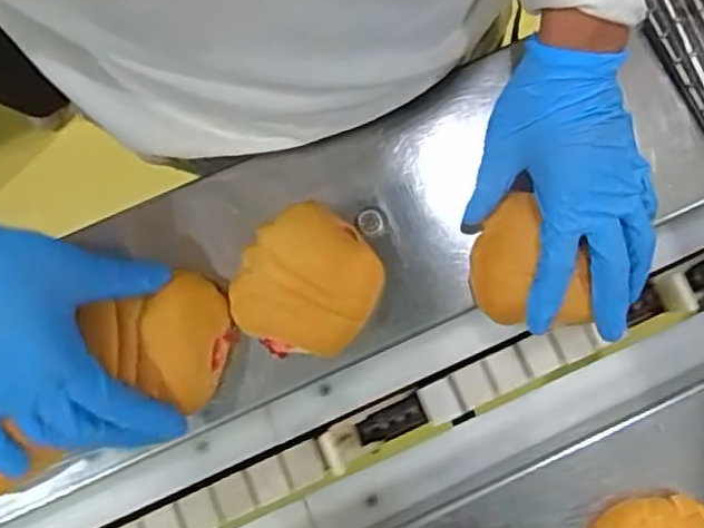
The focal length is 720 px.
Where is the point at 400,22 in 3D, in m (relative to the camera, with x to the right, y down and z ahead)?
(0.027, -0.130, 0.367)

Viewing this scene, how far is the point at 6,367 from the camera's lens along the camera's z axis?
42.1cm

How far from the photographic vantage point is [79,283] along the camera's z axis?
43.1 cm

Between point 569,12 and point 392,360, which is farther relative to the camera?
point 392,360

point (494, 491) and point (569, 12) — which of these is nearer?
point (569, 12)

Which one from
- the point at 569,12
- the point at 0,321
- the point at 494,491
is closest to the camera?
the point at 569,12

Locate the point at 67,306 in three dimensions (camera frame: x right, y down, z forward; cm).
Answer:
(-15.6, 2.0, 42.5)

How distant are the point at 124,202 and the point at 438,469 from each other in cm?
108.6

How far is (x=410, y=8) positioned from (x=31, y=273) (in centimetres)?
25.3

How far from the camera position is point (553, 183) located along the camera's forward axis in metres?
0.393

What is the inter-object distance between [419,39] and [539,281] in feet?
0.510

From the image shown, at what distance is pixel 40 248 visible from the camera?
0.422 m

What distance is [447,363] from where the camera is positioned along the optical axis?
515 millimetres

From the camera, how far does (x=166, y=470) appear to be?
53.3 cm

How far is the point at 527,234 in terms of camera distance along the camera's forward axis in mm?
429

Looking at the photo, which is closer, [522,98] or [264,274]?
[522,98]

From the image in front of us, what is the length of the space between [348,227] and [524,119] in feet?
0.456

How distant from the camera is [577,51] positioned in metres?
0.383

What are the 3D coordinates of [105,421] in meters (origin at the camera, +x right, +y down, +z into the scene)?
(-0.135, 0.084, 0.433)

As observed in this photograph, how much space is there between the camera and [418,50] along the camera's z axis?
405 millimetres

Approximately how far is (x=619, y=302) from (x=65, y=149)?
1.263 meters

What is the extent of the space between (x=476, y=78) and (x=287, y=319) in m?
0.201

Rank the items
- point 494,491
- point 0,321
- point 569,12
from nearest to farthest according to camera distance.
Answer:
1. point 569,12
2. point 0,321
3. point 494,491
